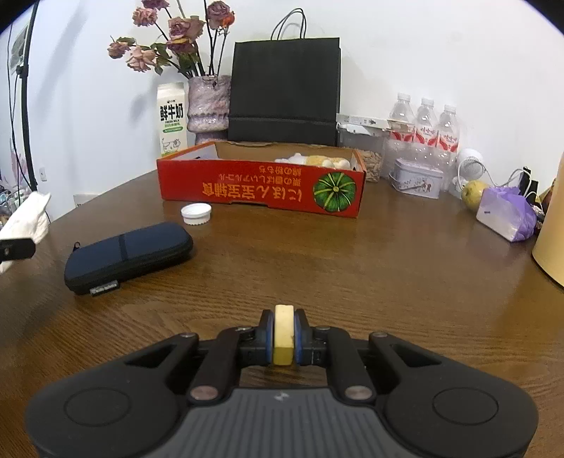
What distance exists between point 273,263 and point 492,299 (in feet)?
0.801

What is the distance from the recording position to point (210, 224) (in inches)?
13.01

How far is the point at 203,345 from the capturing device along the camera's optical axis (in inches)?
3.43

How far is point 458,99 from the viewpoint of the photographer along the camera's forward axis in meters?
0.462

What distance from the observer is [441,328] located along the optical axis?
0.184m

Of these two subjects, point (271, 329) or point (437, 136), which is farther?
point (437, 136)

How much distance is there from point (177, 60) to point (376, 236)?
2.159 feet

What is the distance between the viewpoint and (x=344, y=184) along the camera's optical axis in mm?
340

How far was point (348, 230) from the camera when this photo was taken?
13.10 inches

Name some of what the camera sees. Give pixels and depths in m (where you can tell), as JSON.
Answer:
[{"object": "milk carton", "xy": [172, 117], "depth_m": 0.541}, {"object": "pear", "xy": [472, 192], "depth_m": 0.423}, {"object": "dark blue zip case", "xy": [129, 255], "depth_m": 0.215}, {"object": "plush toy", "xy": [317, 160]}, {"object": "red open cardboard box", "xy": [261, 188], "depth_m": 0.367}, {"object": "small tin", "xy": [416, 178], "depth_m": 0.482}]

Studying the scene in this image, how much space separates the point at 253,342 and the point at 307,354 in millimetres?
20

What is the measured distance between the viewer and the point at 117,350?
153mm

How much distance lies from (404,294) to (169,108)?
24.84 inches

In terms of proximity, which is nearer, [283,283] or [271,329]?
[271,329]

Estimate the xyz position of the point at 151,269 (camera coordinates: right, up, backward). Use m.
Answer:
(-0.128, -0.015, -0.233)

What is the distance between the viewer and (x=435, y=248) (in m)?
0.303

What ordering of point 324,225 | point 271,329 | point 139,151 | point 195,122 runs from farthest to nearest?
point 139,151, point 195,122, point 324,225, point 271,329

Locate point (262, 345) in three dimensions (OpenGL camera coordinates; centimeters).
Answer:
(-0.7, -3.3, -9.1)
